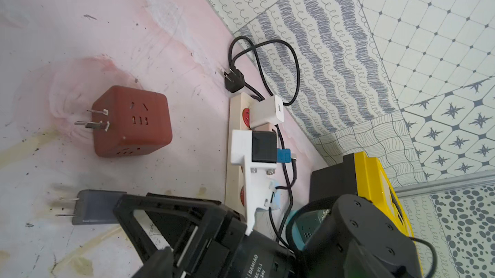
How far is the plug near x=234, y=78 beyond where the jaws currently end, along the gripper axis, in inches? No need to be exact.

15 in

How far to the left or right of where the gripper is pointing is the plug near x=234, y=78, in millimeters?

Left 50 mm

